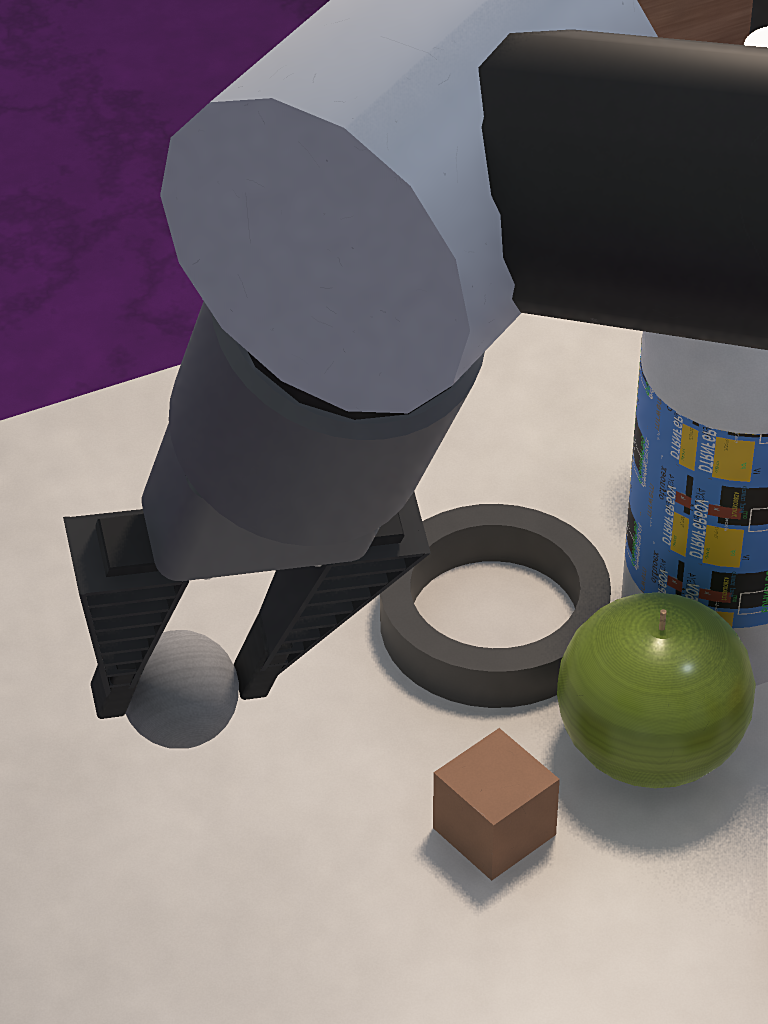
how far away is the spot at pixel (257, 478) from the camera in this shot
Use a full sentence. From the lens, the spot at pixel (257, 478) is about 710 millimeters away.
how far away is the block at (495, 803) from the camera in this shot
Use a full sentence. From the lens, the block at (495, 803) is about 1113 millimeters away.
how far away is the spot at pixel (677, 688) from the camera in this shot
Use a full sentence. From the lens, the spot at pixel (677, 688) is about 1113 millimeters away.
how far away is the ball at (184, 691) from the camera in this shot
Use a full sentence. From the lens, the ball at (184, 691) is about 895 millimeters away.
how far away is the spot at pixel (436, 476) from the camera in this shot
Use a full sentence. From the lens, the spot at pixel (436, 476) is about 1301 millimeters away.
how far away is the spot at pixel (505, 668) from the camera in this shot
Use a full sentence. From the lens, the spot at pixel (505, 668) is about 1182 millimeters away.
